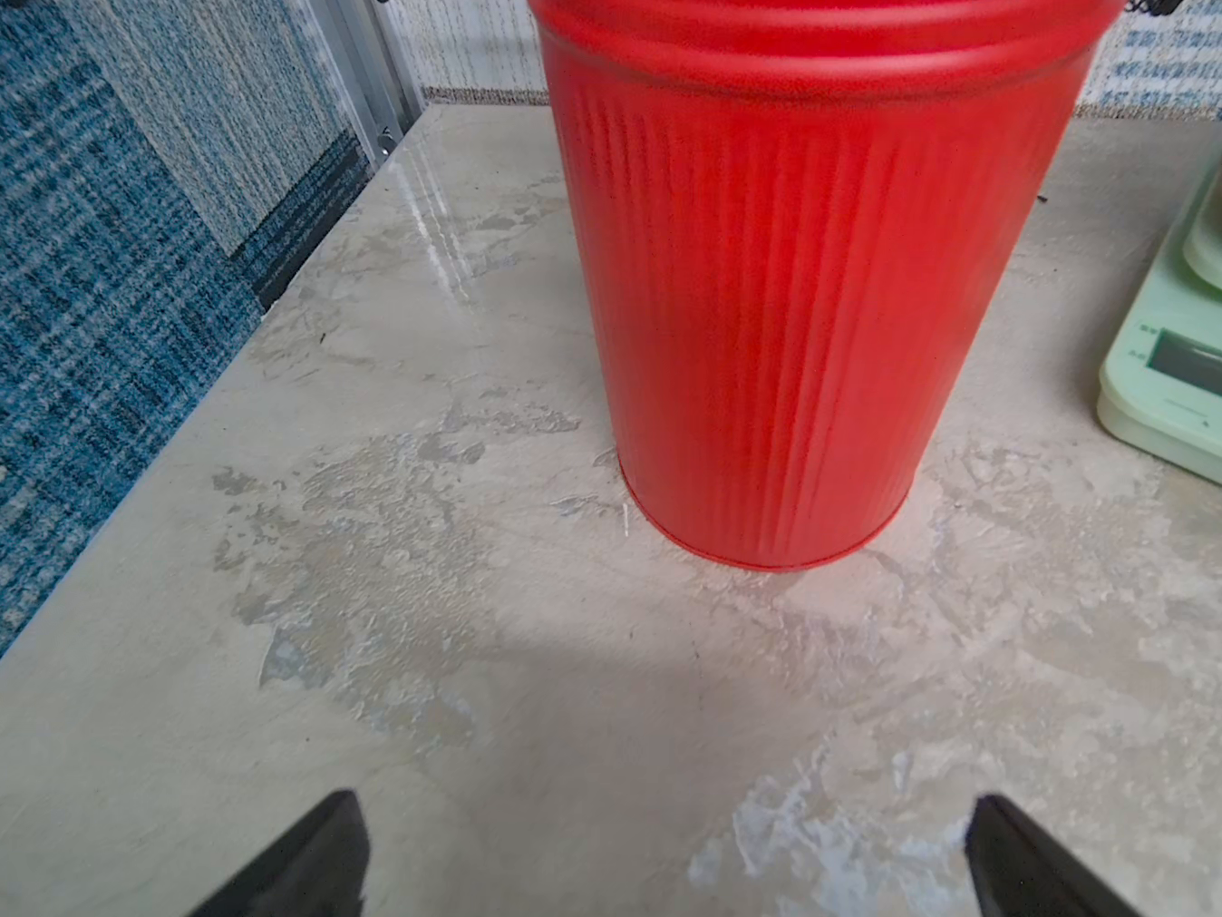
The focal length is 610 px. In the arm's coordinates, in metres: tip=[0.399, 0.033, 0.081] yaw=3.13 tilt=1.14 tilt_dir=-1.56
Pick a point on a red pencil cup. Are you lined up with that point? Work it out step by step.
Red pencil cup: pixel (809, 113)
Where the gripper would land if it went straight down: (689, 882)
Error right in the image ≈ 0.023 m
Error up in the image ≈ 0.076 m
Image right, in the arm's axes = (cos(yaw), sin(yaw)) = (cos(3.13), sin(3.13)) = (-1.000, 0.012)
Image up, in the arm's axes = (-sin(yaw), cos(yaw)) = (-0.012, -1.000)
Move = error right × image right + error up × image up = 0.023 × (-1.000, 0.012) + 0.076 × (-0.012, -1.000) = (-0.024, -0.076) m
New position = tip + move = (0.399, 0.033) + (-0.024, -0.076) = (0.375, -0.043) m
Length of the move = √((-0.024)² + (-0.076)²) = 0.080 m
Lined up (within 0.02 m)? 0.080 ≥ 0.02, so no
